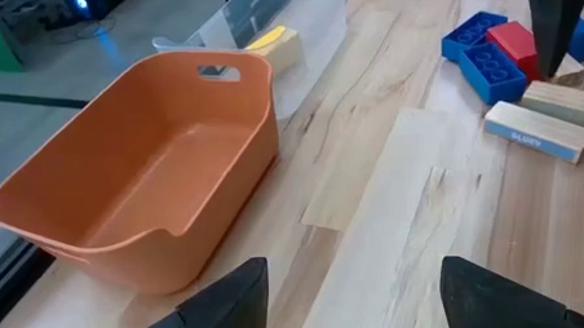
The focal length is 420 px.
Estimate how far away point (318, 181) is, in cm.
34.6
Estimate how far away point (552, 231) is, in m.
0.28
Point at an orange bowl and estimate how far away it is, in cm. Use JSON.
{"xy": [145, 163], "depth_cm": 39.2}
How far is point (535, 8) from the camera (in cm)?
24.7
